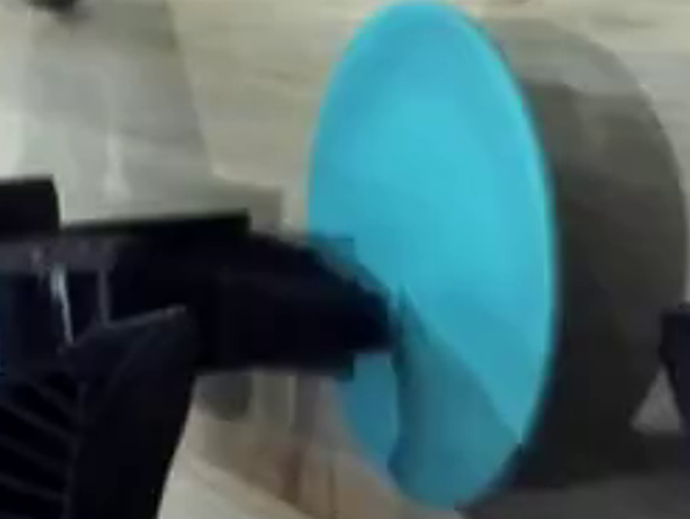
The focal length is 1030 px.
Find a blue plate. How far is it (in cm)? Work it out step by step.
Position in the image: (430, 186)
Edge pixels: (395, 7), (482, 496)
Span in pixels = sqrt((482 - 395)**2 + (496 - 7)**2) = 497 px
Actual span ~ 10.9 cm
Depth = focal length * actual span / span in pixels = 1030 * 10.9 / 497 = 22.6 cm
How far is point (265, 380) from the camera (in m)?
0.304
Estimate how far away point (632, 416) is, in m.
0.225
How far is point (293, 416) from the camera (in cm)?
29.5
